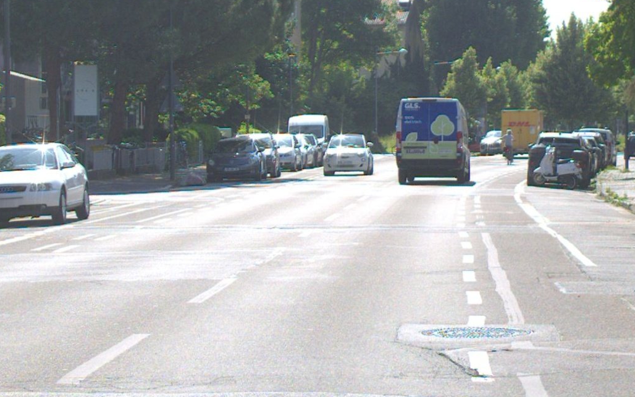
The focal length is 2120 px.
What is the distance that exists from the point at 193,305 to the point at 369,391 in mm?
6202

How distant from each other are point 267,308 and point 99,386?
18.5 ft

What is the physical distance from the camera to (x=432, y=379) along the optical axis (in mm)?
12837

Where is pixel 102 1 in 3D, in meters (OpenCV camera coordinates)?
(-6.52, -5.92, 64.00)

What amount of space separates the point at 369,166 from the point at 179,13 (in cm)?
1447

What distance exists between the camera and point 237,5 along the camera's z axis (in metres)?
72.1

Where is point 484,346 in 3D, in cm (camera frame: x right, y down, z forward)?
(117, 103, 1496)

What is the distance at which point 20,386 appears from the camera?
12.4 m

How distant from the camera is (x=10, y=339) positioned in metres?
15.4

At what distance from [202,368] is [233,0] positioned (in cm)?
5916

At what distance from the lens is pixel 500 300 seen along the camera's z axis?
1903cm

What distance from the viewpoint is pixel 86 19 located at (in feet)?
208

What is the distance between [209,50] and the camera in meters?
66.9

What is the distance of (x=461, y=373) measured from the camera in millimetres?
13330

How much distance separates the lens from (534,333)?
1595cm

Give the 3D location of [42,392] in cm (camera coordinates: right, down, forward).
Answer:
(-153, 108, 1179)
